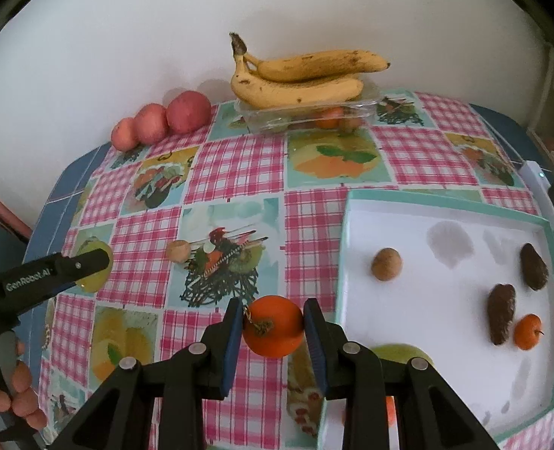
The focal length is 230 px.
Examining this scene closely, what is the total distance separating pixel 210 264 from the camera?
226 mm

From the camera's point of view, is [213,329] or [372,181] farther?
[372,181]

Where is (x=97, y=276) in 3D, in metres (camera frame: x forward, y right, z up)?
(0.156, -0.159, -0.041)

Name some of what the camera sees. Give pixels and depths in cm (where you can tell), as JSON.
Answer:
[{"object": "plain white wall", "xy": [83, 55]}, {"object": "orange fruit", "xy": [273, 320], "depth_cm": 11.0}, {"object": "green fruit", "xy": [396, 352], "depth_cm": 12.6}, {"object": "clear plastic box", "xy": [310, 117]}]

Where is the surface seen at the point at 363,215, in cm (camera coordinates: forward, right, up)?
(21.5, 8.4, 1.0)

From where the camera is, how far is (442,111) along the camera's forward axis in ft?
0.98

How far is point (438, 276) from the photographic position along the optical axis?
17.2cm

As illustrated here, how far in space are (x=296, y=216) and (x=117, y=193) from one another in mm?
301

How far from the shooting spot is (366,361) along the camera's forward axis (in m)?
0.06

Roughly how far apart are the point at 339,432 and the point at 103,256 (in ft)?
0.84

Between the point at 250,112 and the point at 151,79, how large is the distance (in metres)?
0.29

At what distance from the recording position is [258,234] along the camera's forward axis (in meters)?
0.23

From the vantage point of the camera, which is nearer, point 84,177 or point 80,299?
point 80,299

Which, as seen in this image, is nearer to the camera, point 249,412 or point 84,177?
point 249,412

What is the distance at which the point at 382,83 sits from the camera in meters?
0.35

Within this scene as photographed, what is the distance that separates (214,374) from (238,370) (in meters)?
0.13

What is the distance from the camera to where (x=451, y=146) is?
0.831 ft

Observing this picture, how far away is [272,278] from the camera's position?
207mm
